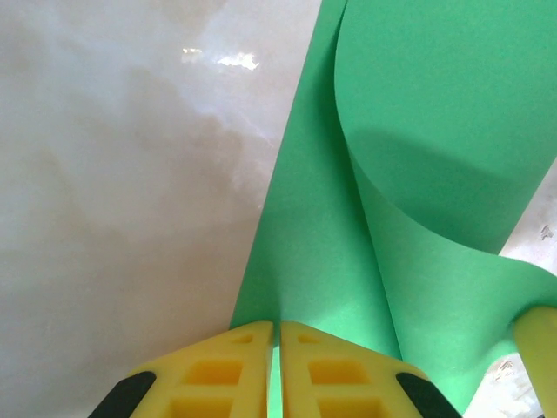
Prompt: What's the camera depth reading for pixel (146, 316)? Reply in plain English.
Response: Somewhere near 3 inches.

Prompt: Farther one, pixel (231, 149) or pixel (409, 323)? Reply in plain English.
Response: Pixel (409, 323) is the farther one.

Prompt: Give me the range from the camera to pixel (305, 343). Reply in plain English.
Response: 3 inches or so.

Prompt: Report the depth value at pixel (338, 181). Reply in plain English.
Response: Around 3 inches.

